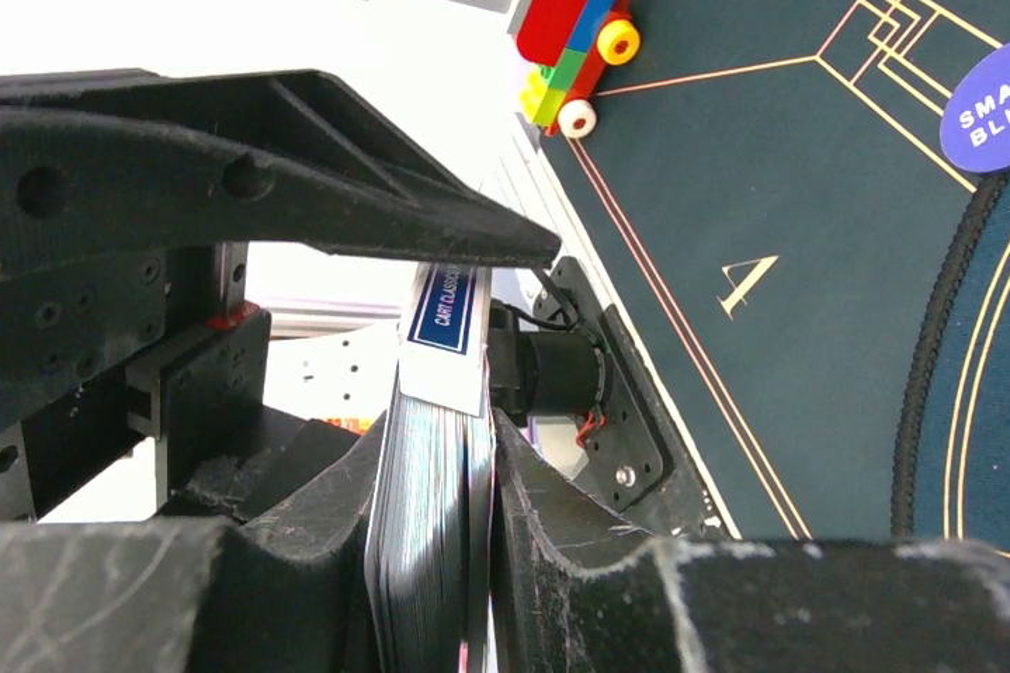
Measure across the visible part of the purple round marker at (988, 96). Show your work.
Actual size ≈ 4.5 cm
Edges: (988, 55), (988, 172)
Size in pixels = 172 - 55 = 117 px
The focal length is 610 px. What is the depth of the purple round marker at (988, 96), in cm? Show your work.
Depth = focal length × actual size / size in pixels = 610 × 4.5 / 117 = 23.5 cm
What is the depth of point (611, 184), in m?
0.46
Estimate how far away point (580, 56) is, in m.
0.44
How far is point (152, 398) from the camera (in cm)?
15.9
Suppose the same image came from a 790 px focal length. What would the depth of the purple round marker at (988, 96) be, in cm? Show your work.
Depth = focal length × actual size / size in pixels = 790 × 4.5 / 117 = 30.4 cm
